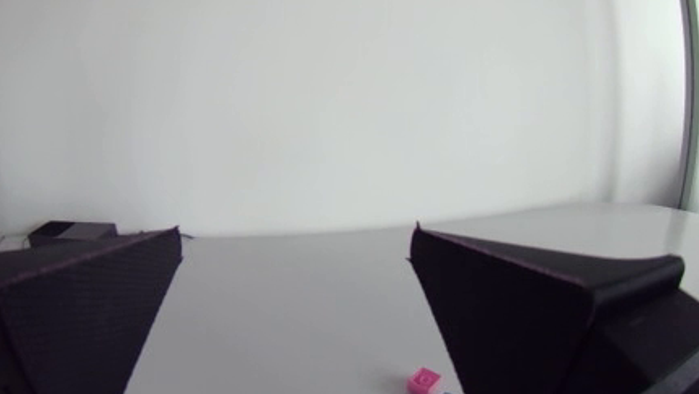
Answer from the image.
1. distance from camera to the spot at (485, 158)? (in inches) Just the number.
35.4
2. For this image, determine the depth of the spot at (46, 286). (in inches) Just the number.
1.8
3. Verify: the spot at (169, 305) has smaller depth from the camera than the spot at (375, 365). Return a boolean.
false
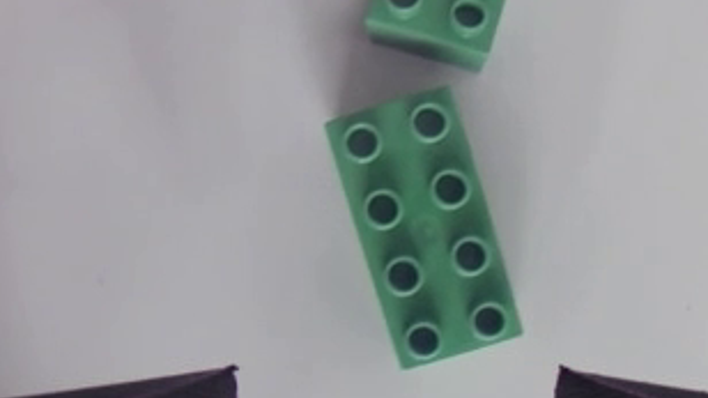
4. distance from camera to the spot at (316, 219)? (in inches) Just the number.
5.6
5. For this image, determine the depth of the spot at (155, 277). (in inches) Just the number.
5.8
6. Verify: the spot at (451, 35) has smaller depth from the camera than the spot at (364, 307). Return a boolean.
true
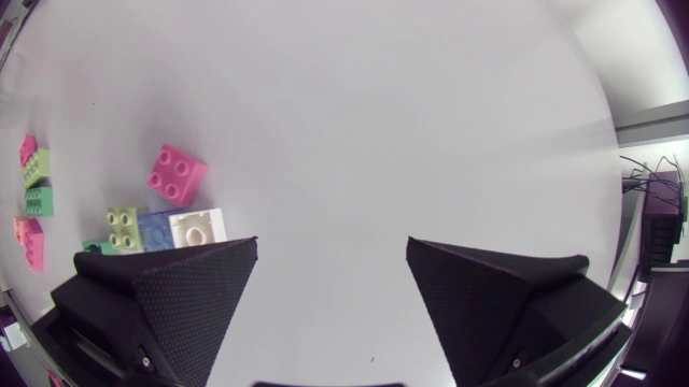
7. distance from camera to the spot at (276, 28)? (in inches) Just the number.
6.2
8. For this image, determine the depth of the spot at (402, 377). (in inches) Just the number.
6.5
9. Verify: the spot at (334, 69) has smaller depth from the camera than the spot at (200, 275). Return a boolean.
false
